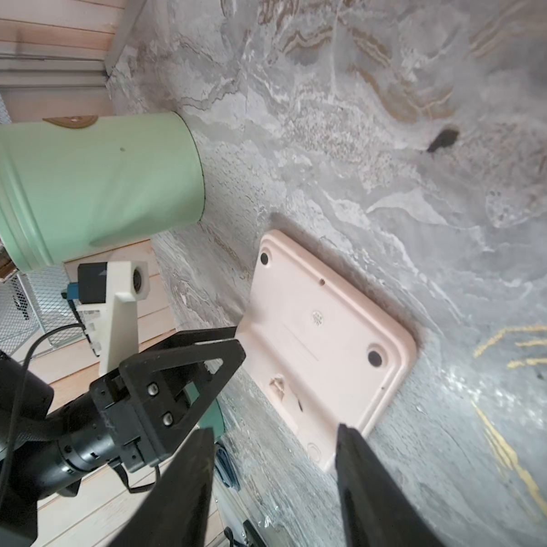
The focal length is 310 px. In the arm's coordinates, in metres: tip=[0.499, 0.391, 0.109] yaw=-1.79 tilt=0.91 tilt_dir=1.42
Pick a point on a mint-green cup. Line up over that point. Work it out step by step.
Mint-green cup: pixel (84, 188)
Going straight down, the gripper lands at: (432, 324)
Offset right in the picture ≈ -0.225 m
Offset up in the picture ≈ 0.026 m
Picture right, in the arm's axes = (cos(yaw), sin(yaw)) = (cos(-1.79), sin(-1.79)) = (-0.217, -0.976)
Picture up, in the arm's axes = (-sin(yaw), cos(yaw)) = (0.976, -0.217)
Move = offset right * picture right + offset up * picture up = -0.225 * (-0.217, -0.976) + 0.026 * (0.976, -0.217) = (0.074, 0.214) m
Goal = tip + move = (0.499, 0.391) + (0.074, 0.214) = (0.573, 0.605) m
Distance to move = sqrt(0.074^2 + 0.214^2) = 0.226 m
Lined up before the move (within 0.02 m)? 0.226 >= 0.02, so no
